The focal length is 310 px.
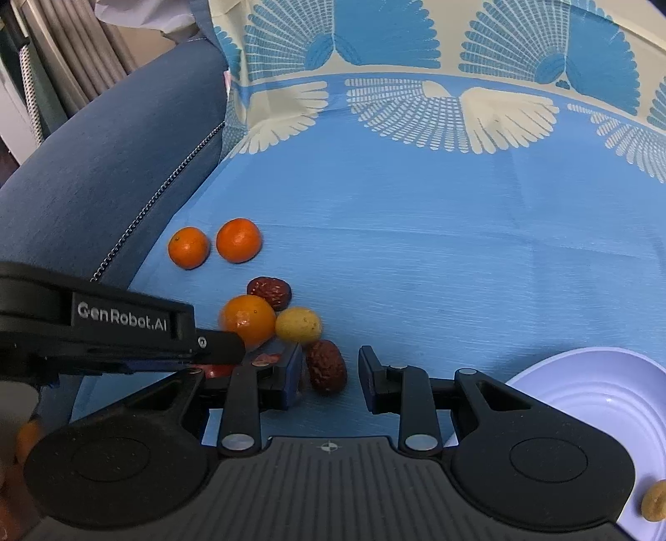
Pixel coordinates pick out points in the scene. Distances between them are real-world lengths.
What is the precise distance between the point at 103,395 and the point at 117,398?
2.1cm

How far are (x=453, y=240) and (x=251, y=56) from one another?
0.38 m

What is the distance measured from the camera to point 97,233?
0.23 meters

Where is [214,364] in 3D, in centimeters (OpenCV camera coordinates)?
(-6.0, 4.5, 15.0)

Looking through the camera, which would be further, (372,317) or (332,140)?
(332,140)

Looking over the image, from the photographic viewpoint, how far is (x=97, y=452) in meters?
0.04

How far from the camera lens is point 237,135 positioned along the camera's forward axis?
40.2cm

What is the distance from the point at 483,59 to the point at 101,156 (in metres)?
0.45

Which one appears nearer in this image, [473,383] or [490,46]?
[473,383]

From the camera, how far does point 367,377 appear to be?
0.11 meters

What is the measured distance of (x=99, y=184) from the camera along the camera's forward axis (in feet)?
0.75

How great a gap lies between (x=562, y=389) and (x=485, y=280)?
0.296 feet

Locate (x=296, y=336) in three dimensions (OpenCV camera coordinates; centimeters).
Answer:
(-2.0, 3.4, 18.6)

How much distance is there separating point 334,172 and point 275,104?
0.632 feet

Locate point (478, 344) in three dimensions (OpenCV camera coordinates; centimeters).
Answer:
(9.0, 4.0, 17.1)

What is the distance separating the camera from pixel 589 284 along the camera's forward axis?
0.540 ft

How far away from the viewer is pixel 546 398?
131mm

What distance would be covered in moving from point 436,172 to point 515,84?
210mm

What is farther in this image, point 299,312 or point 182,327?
point 299,312

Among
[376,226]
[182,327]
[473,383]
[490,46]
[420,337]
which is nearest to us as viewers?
[473,383]

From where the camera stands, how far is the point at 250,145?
1.243ft

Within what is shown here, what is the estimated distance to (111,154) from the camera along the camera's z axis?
236 mm

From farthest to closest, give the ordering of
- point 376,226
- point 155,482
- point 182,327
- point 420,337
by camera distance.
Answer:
point 376,226 → point 420,337 → point 182,327 → point 155,482
